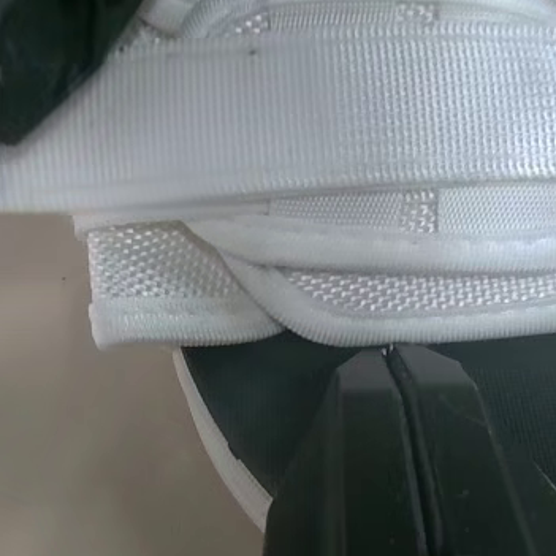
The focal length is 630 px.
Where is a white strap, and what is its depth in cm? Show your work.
Position in the image: (263, 116)
Opposite edges: (308, 33), (317, 190)
Span in the image = √((317 - 308)² + (190 - 33)²) = 157 px
True span ≈ 2.7 cm
Distance = focal length × true span / span in the image = 630 × 2.7 / 157 = 10.8 cm
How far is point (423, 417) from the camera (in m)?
0.069
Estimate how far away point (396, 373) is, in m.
0.082
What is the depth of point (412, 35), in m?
0.105
